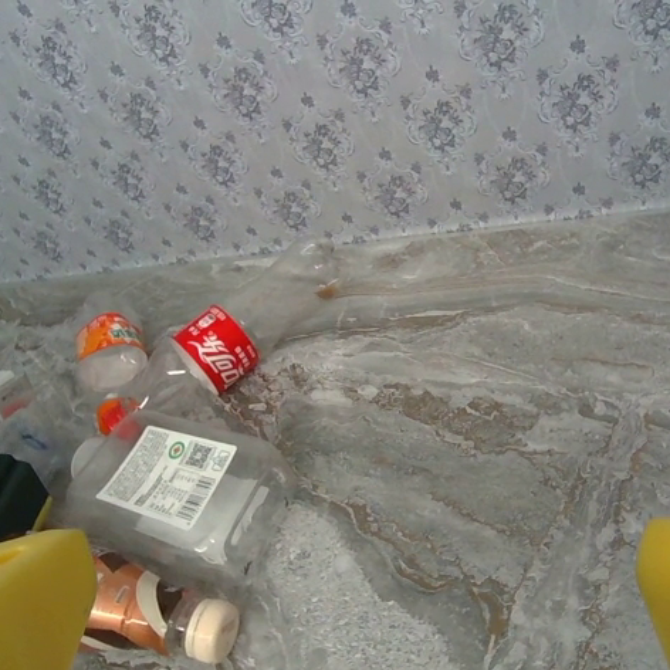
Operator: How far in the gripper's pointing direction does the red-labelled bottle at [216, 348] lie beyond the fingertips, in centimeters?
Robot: 32.8 centimeters
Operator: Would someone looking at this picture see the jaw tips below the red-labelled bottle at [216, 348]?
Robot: yes
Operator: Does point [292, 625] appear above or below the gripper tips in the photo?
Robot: below
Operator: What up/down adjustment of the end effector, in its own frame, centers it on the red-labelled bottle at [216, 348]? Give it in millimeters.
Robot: down 121 millimeters
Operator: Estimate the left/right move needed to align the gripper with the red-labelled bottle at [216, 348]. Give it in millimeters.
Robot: left 114 millimeters
